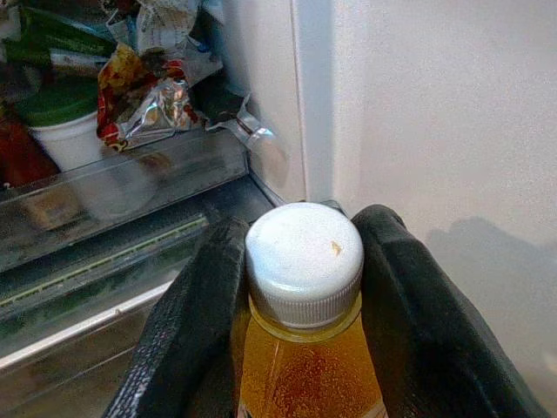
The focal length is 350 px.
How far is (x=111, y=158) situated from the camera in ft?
1.321

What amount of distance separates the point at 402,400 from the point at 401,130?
0.127m

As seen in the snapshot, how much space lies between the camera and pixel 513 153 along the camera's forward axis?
0.365ft

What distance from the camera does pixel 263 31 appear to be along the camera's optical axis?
0.295 m

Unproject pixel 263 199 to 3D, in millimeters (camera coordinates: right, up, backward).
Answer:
(-18, 5, -466)

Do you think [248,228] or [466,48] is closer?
[248,228]

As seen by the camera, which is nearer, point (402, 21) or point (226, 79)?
point (402, 21)

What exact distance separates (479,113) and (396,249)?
0.247ft

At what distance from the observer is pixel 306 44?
222 mm

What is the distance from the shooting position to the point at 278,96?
1.025 ft

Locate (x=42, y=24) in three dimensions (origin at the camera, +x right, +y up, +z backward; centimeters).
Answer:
(-24.8, 18.9, -37.4)

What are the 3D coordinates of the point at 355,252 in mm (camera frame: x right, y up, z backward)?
(17, -11, -78)

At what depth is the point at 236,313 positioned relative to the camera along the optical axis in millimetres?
65

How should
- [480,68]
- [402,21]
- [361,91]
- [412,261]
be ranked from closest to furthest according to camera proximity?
1. [412,261]
2. [480,68]
3. [402,21]
4. [361,91]

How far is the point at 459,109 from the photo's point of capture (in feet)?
0.415

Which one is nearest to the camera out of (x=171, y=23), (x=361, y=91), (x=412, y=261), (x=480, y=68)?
(x=412, y=261)

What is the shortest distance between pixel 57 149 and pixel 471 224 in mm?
402

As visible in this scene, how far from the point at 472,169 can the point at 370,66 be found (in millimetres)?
77

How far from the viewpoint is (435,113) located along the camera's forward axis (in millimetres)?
139

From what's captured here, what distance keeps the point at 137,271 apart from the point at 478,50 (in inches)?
15.90

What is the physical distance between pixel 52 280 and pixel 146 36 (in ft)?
0.985

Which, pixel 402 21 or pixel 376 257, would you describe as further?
pixel 402 21

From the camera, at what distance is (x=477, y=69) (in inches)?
4.45
